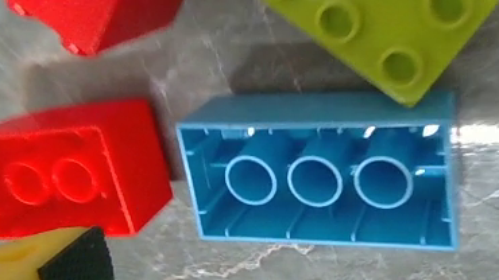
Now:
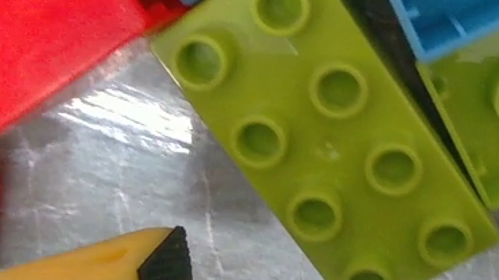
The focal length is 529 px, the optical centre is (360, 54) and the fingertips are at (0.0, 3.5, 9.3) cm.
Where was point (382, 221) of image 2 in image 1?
[393, 5]
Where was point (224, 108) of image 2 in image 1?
out of view
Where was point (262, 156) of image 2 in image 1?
out of view
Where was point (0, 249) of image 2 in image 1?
[173, 167]
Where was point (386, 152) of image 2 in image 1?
out of view
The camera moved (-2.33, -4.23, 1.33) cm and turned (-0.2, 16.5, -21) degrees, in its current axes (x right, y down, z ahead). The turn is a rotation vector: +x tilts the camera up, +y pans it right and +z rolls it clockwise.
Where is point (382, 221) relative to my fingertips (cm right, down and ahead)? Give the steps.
In image 1: (393, 5)
Lens distortion: small
Without the rotation = (393, 5) rotated by (0.2, -16.5, 21) degrees = (258, -11)
Parallax in y = -11 - 221 = -232 px
Pixels from centre = -11 - 54 = -65 px
Depth = (focal length * move down - pixels from centre * move ahead) / parallax = (529 * (-4.23) - (-65) * 1.33) / (-232) = (-2237.67 - (-86.45)) / (-232) = -2151.22 / (-232) = 9.3 cm
Right of the camera = (x - centre x) * depth / focal length = (382 - 360) * 9.3 / 529 = 0.4 cm
Down from the camera = (y - centre y) * depth / focal length = (221 - 54) * 9.3 / 529 = 2.9 cm
From the fingertips = (right, down, depth) - fingertips = (0.4, 2.9, 9.3) - (0.0, 3.5, 9.3) = (0.4, -0.6, 0.0) cm
Between the fingers? yes
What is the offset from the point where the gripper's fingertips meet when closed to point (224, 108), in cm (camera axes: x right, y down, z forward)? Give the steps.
In image 1: out of view, so can't triangulate
Depth by eye ~ 8.9 cm
Right of the camera = (x - centre x) * depth / focal length = (224 - 360) * 8.9 / 529 = -2.3 cm
Down from the camera = (y - centre y) * depth / focal length = (108 - 54) * 8.9 / 529 = 0.9 cm
From the fingertips = (right, down, depth) - fingertips = (-2.3, 0.9, 8.9) - (0.0, 3.5, 9.3) = (-2.3, -2.6, -0.4) cm
Between the fingers? no
